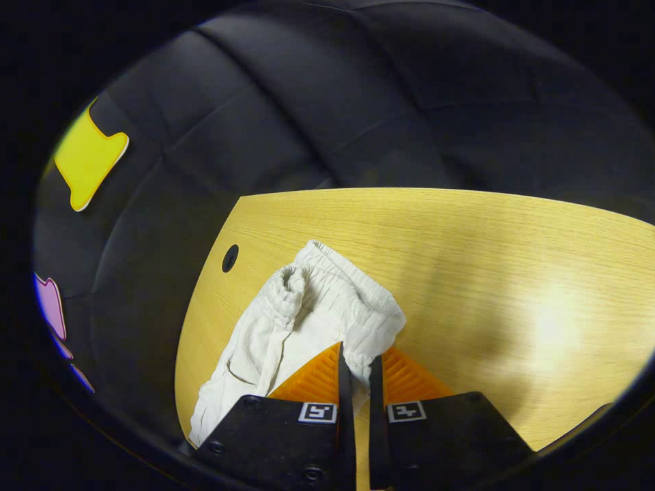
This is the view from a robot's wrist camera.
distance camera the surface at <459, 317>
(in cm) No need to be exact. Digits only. 12
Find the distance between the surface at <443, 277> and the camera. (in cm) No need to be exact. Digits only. 14
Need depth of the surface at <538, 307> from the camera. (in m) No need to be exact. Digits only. 0.09
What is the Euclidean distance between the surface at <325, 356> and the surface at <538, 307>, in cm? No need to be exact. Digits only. 15
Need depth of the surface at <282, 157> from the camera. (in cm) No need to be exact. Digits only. 48
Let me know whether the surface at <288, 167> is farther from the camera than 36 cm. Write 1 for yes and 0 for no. 1
